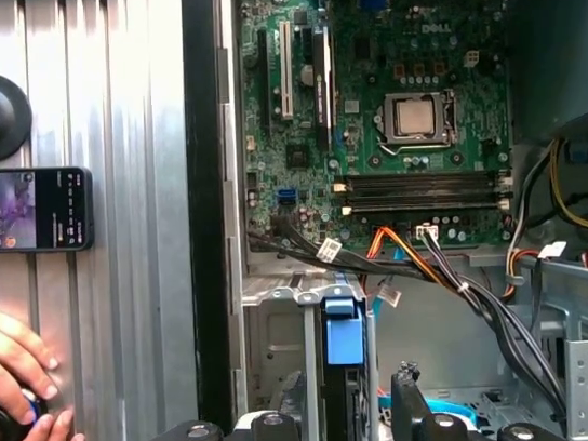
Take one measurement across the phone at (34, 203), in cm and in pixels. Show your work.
True size ~ 7.7 cm
Edge pixels: (33, 169), (36, 251)
Size in the image = sqrt((36 - 33)**2 + (251 - 169)**2) = 82 px
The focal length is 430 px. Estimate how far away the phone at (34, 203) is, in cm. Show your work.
Distance from the camera = focal length * true size / size in the image = 430 * 7.7 / 82 = 40.4 cm
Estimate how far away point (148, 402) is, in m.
0.411
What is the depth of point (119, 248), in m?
0.409
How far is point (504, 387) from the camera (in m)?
0.410
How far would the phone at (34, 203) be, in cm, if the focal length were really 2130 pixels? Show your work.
Distance from the camera = focal length * true size / size in the image = 2130 * 7.7 / 82 = 200.0 cm
